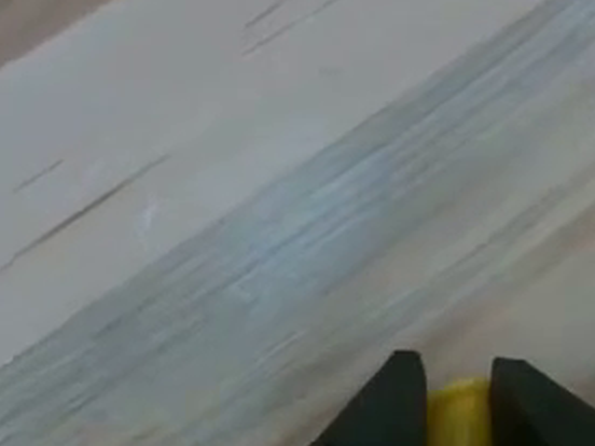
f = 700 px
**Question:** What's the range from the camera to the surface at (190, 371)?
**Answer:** 11.4 centimeters from the camera.

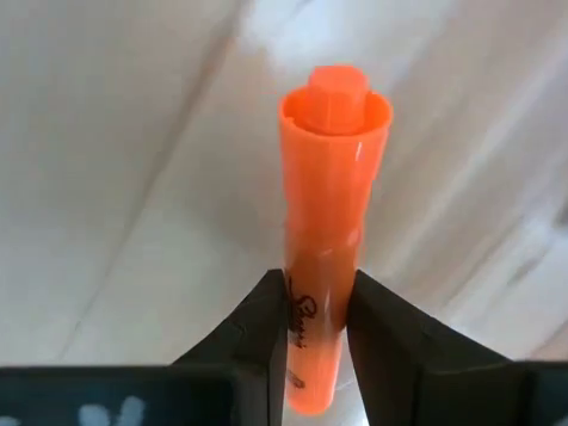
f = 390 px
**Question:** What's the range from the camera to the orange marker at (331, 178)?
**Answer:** 6.4 centimeters from the camera.

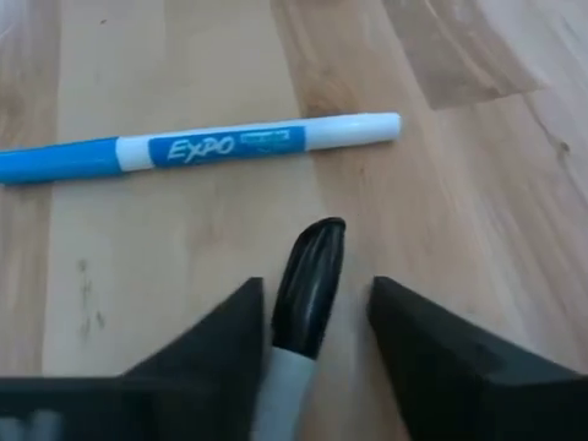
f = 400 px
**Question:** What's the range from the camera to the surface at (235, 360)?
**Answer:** 6.5 centimeters from the camera.

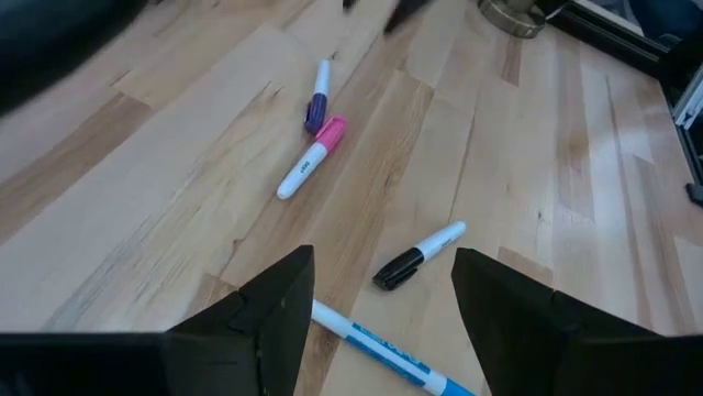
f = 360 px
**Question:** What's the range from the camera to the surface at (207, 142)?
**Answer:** 24.3 centimeters from the camera.

